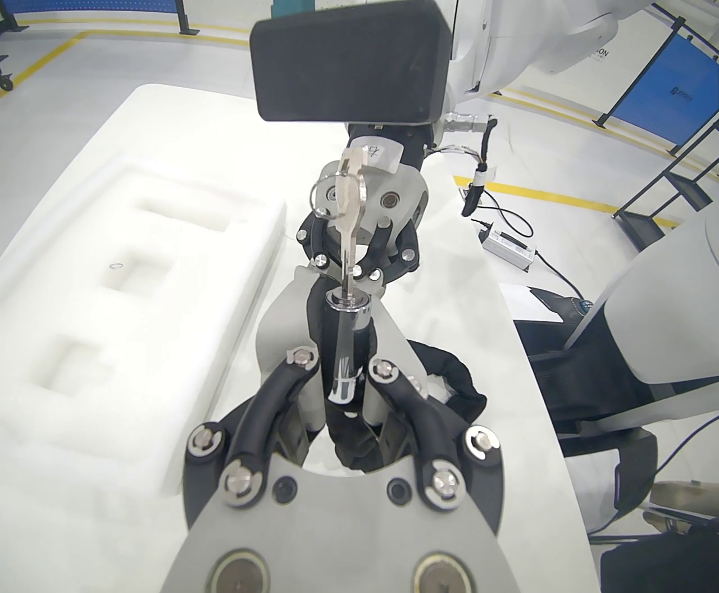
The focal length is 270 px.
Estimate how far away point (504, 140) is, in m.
2.084
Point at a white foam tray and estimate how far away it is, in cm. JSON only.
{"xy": [126, 297], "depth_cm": 22.4}
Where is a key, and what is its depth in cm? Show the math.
Pixel: (350, 190)
Endpoints: (346, 297), (352, 148)
Apparent size = sqrt((352 - 346)**2 + (297 - 148)**2) = 149 px
True size ~ 5.5 cm
Distance from the camera = focal length * true size / apparent size = 270 * 5.5 / 149 = 10.0 cm
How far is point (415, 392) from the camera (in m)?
0.078
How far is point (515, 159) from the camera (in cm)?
195.1
